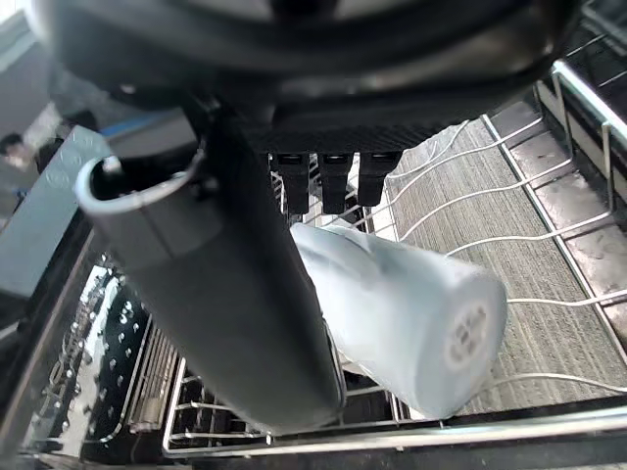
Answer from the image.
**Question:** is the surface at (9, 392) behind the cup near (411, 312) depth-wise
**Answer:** Yep

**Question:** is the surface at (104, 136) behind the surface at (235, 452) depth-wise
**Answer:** Nope

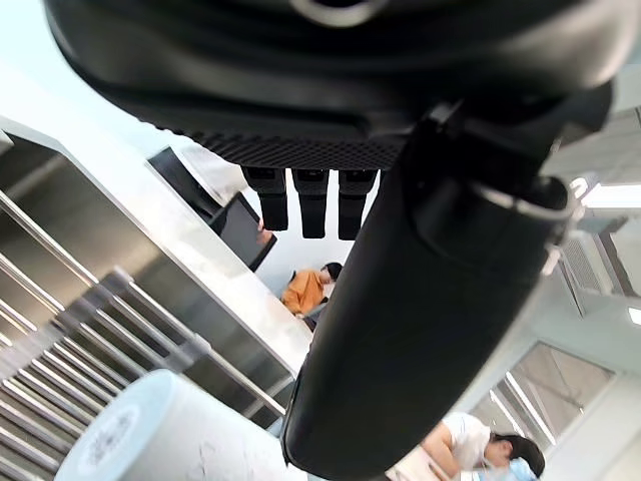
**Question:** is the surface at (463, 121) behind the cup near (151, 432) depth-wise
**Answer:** Nope

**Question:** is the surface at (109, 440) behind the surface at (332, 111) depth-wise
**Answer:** Yep

